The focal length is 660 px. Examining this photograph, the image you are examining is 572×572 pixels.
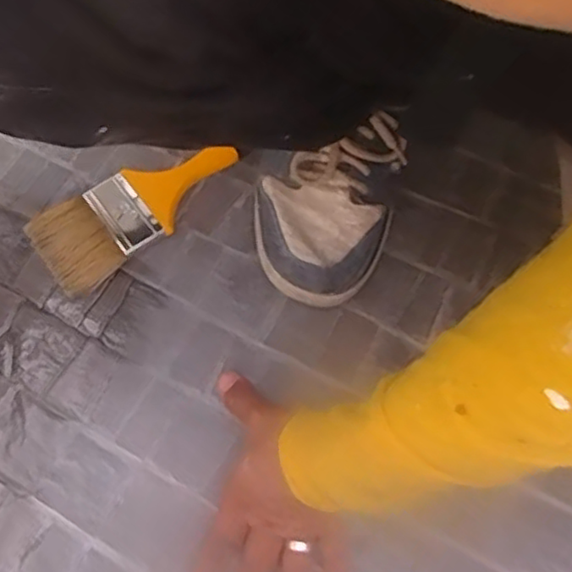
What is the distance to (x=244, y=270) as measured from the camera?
22.09 inches

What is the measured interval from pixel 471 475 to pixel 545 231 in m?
0.318

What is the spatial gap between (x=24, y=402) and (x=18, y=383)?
0.015 metres

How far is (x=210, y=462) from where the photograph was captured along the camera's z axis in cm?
49.6

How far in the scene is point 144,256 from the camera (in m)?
0.547

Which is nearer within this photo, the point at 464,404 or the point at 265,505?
the point at 464,404

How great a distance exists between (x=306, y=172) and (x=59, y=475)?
29.5 cm

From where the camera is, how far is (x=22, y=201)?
0.555 metres

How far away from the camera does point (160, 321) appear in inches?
20.97

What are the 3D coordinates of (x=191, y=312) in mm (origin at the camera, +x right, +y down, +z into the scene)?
(-81, 20, 542)

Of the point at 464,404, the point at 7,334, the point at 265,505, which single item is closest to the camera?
the point at 464,404

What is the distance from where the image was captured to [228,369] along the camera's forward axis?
0.527 meters

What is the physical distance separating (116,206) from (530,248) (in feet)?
1.130

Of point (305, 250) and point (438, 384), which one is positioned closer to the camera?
point (438, 384)

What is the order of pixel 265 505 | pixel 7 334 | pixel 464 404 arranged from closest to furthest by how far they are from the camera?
pixel 464 404, pixel 265 505, pixel 7 334

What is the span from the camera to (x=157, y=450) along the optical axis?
1.628ft

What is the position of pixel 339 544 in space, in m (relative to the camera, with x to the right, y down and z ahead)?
(0.029, 0.169, 0.482)

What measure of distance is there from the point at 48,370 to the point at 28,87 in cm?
32.1

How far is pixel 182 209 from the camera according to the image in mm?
572

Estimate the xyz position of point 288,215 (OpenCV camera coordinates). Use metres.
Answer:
(-0.003, -0.058, 0.532)

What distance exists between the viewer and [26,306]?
519 millimetres

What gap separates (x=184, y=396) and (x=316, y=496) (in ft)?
0.492
